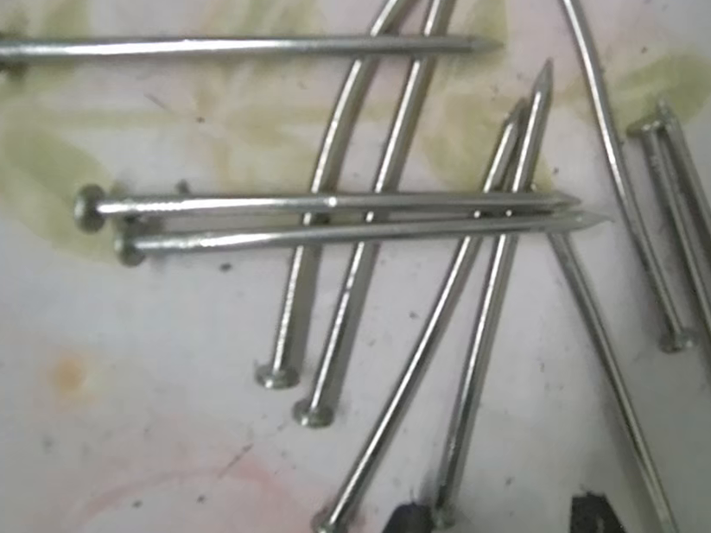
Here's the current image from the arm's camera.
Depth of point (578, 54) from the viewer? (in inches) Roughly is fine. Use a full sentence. The camera sees point (578, 54) at a depth of 4 in.
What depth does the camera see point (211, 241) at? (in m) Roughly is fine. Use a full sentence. Seen from the camera, point (211, 241) lies at a depth of 0.10 m.
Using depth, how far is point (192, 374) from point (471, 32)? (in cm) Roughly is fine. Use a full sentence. The real-world distance between point (192, 374) and point (471, 32) is approximately 7 cm.
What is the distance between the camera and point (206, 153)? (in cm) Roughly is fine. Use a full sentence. The camera sees point (206, 153) at a depth of 10 cm.
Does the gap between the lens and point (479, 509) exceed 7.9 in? No.
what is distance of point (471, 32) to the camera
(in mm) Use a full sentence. In camera coordinates, point (471, 32) has a depth of 91 mm.
